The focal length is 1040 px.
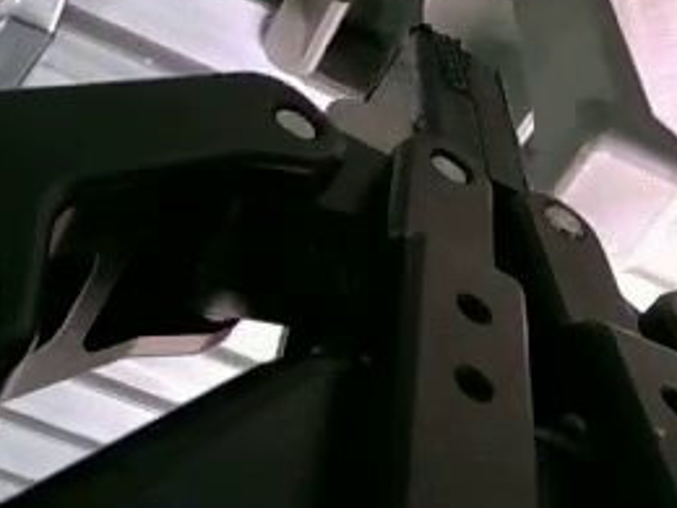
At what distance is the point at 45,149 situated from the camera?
95mm

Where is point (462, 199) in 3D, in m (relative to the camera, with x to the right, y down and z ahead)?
(0.014, -0.006, 0.118)

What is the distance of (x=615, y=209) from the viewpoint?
0.213m

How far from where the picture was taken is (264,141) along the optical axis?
11.2 centimetres

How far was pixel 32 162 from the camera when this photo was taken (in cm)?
9.3

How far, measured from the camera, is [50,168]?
0.093 meters

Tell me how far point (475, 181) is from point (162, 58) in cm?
25.6

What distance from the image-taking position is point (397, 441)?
0.078m

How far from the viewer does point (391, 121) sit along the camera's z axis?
14.1 centimetres

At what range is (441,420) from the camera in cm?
8.1

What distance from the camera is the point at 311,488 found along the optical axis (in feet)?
0.263

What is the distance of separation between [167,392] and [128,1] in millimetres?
184

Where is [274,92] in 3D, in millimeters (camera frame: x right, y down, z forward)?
(-7, -19, 121)

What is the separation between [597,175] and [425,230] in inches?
4.30

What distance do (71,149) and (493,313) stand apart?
0.042 metres

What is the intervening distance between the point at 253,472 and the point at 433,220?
1.61 inches

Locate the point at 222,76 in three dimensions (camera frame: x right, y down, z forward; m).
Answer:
(-0.013, -0.020, 0.116)
